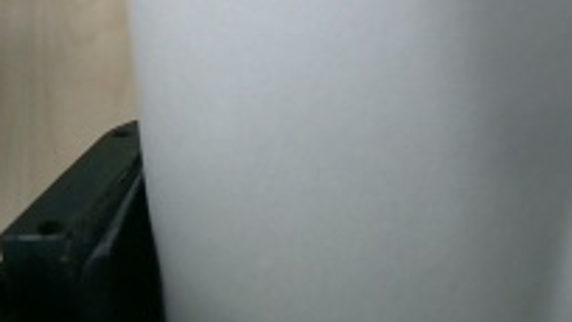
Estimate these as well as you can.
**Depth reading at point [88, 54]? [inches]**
7.9 in

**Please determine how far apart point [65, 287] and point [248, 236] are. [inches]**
0.8 in

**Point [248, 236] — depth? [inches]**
2.5 in

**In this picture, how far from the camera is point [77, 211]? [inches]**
2.9 in

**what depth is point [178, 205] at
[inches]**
2.8 in

